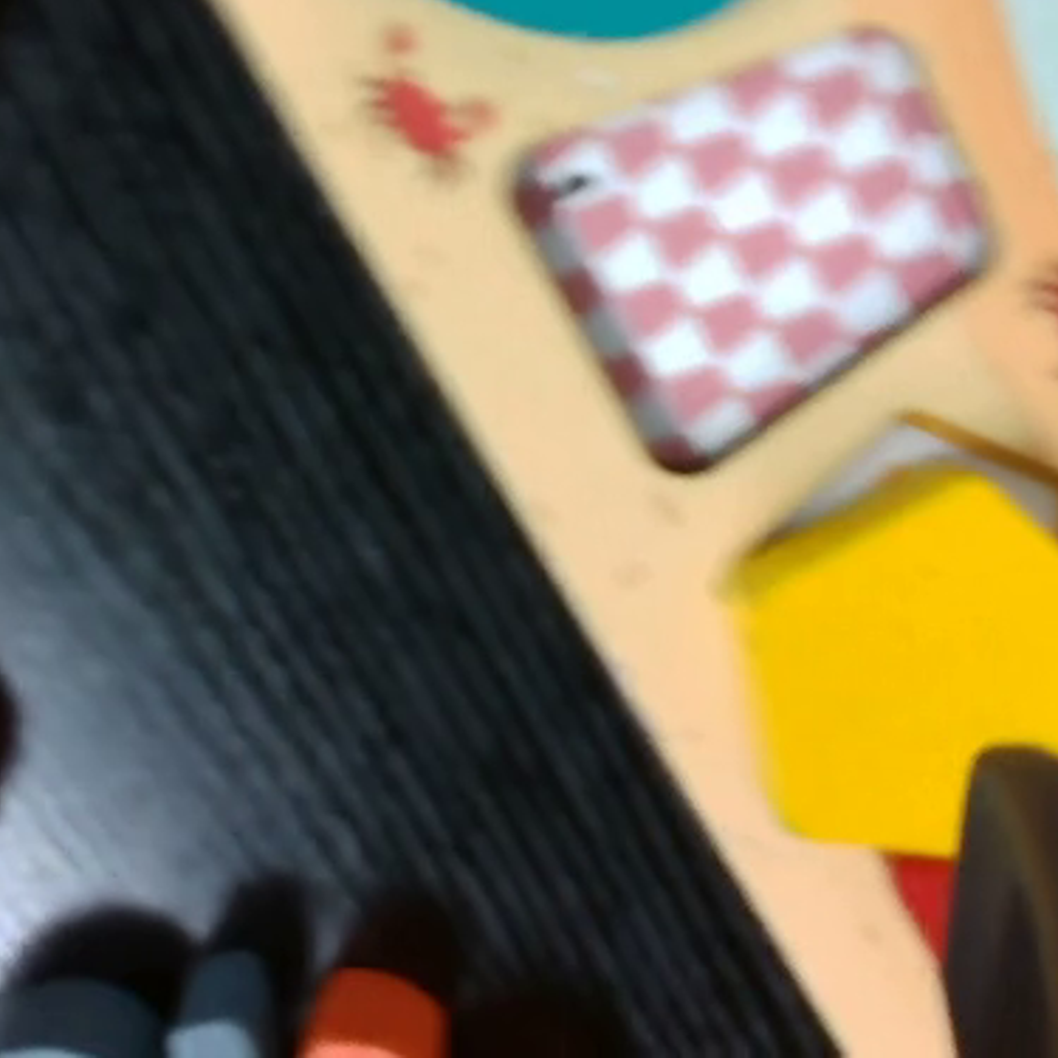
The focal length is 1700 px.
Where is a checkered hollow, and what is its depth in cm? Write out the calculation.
Position in the image: (760, 244)
Edge pixels: (586, 325), (947, 128)
Apparent span = √((947 - 586)² + (325 - 128)²) = 411 px
True span ≈ 3.5 cm
Distance = focal length · true span / apparent span = 1700 · 3.5 / 411 = 14.5 cm
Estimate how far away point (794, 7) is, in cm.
14.1
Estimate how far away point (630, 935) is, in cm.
17.5
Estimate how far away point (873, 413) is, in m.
0.152
